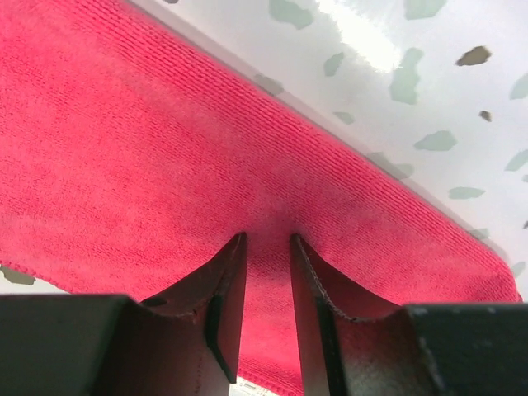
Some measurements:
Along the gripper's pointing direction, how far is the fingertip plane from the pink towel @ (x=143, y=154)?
14 millimetres in the pointing direction.
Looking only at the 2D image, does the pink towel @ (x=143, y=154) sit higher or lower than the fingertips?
The pink towel @ (x=143, y=154) is higher in the 2D image.
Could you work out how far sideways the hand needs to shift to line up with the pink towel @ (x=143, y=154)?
For the pink towel @ (x=143, y=154): 48 millimetres left.
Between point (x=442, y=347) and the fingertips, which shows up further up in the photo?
In the photo, the fingertips appear further up.
